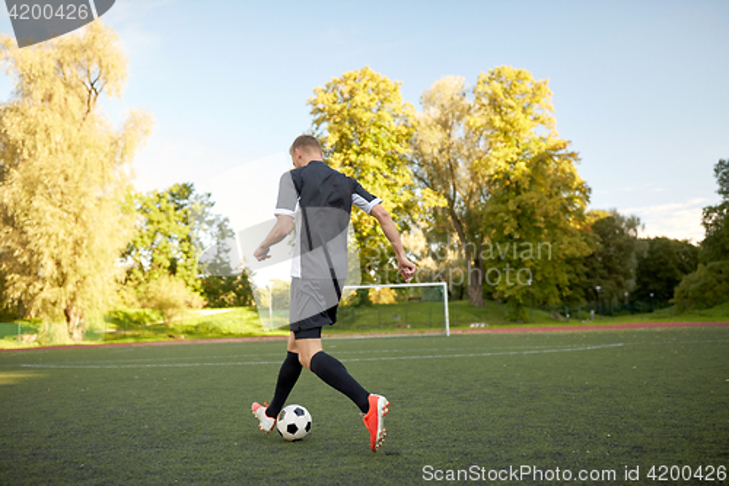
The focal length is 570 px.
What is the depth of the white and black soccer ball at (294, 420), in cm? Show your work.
Endpoints: (293, 404), (293, 441)
Physical size ≈ 24.7 cm
Apparent size = 441 − 404 = 37 px
Distance from the camera = focal length × physical size / apparent size = 570 × 24.7 / 37 = 380.5 cm
